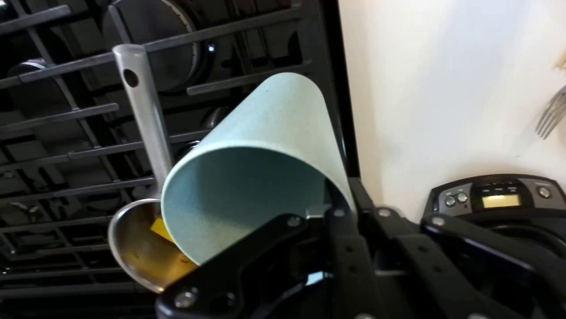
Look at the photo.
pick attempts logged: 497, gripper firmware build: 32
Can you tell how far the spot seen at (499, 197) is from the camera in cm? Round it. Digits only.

38

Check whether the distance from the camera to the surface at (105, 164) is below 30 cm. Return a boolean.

False

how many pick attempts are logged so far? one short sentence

497 pick attempts are logged so far.

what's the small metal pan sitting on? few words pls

the black stove grates

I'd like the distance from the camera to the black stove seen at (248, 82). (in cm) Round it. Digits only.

34

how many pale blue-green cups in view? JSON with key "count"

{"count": 1}

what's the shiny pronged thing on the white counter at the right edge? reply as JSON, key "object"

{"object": "fork"}

